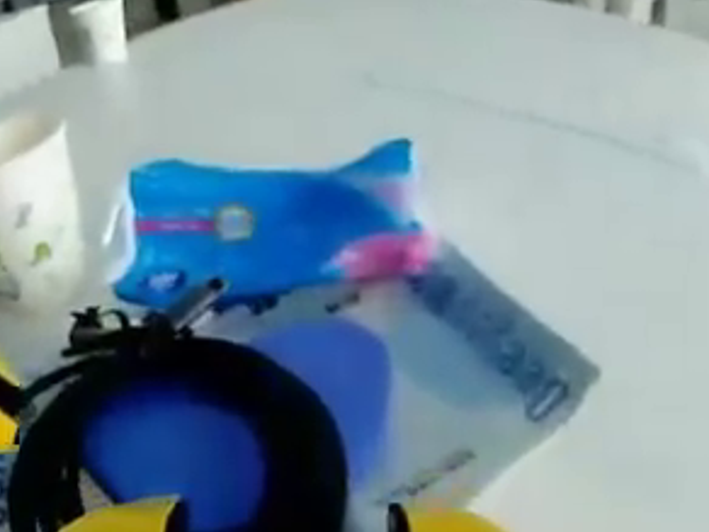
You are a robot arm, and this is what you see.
Operator: Point (350,91) or point (27,173): which one is farther away from the camera?
Robot: point (350,91)
Operator: Depth of point (370,421) from the viewer?
Robot: approximately 6 inches
Operator: Judging by depth only, is point (353,341) nearer to the viewer than point (163,193)?
Robot: yes
Operator: Tell me the distance between the camera and point (307,372).
Robot: approximately 7 inches
Operator: What's the camera depth reading for point (421,86)?
Robot: approximately 17 inches
